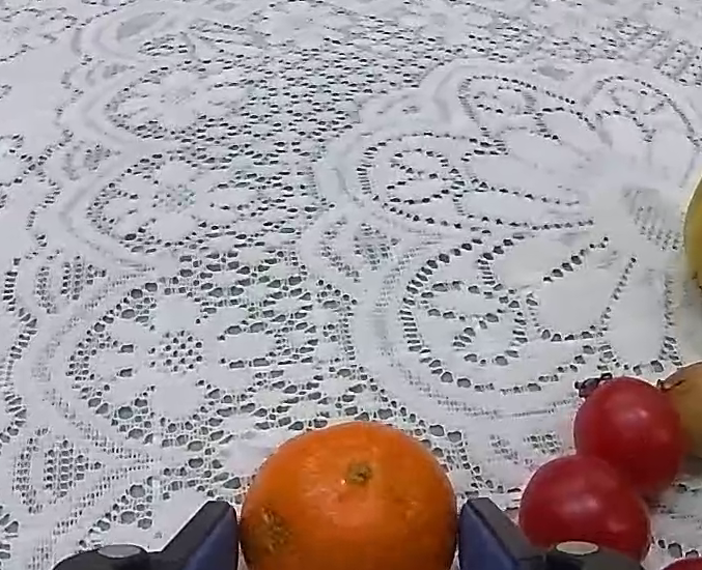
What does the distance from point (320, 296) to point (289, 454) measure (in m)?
0.095

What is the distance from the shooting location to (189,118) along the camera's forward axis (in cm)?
31.2

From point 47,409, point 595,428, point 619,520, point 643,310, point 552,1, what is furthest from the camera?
point 552,1

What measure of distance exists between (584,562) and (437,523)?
0.043 meters

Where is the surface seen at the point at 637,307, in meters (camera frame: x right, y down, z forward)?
(0.093, 0.006, 0.240)

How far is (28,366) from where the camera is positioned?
213 mm

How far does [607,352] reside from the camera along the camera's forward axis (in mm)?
226

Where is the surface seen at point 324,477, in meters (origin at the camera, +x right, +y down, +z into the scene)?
(-0.005, 0.036, 0.141)

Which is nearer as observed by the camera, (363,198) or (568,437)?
(568,437)

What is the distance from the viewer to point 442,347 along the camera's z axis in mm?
225

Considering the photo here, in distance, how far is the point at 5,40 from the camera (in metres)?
0.373

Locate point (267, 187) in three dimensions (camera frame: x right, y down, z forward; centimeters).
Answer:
(-3.0, -3.6, 27.9)

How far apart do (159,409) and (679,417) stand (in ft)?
0.456

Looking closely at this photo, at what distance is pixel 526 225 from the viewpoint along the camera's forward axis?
267mm

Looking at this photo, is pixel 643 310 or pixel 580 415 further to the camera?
pixel 643 310

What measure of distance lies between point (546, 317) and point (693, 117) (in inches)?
6.57

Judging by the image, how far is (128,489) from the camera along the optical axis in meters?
0.186

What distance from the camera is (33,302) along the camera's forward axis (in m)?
0.231

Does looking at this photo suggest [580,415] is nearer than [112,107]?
Yes

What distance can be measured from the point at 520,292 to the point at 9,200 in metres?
0.187

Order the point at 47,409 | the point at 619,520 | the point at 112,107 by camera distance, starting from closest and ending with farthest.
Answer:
1. the point at 619,520
2. the point at 47,409
3. the point at 112,107

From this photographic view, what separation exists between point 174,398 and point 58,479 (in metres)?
0.040

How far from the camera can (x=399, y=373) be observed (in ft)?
0.714
